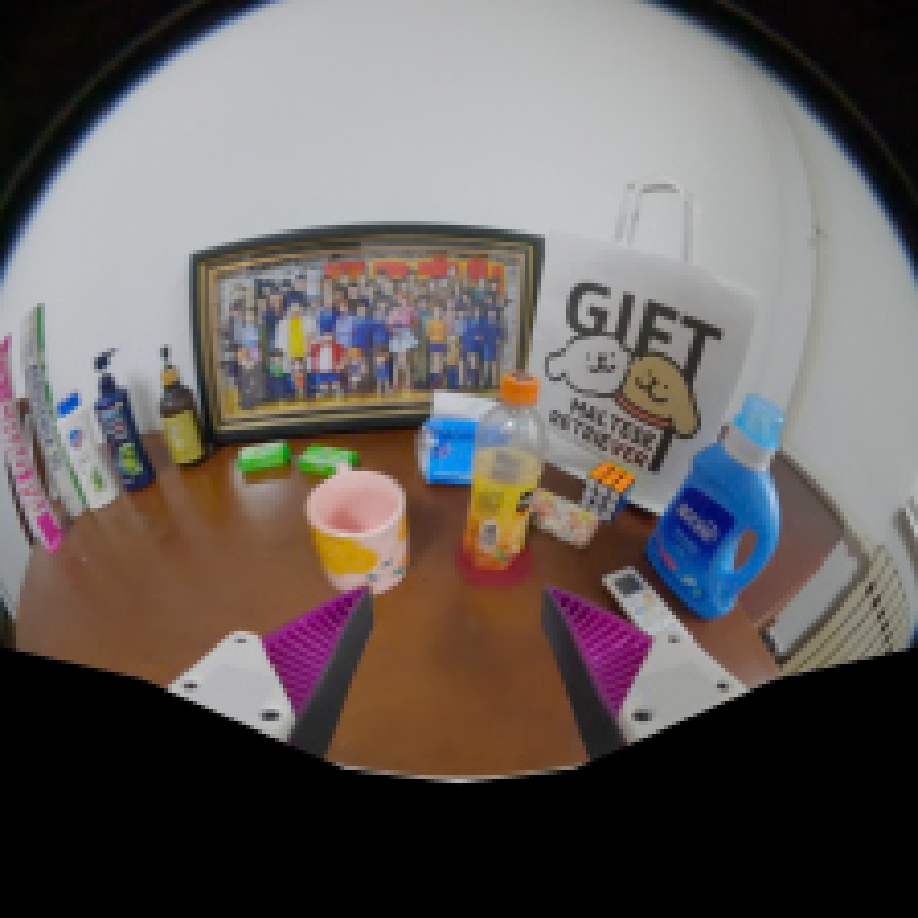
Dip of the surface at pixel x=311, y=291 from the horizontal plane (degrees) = 79
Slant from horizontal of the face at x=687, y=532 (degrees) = 86
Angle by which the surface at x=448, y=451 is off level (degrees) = 60
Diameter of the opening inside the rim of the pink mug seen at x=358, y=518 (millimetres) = 86
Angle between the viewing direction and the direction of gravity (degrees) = 56
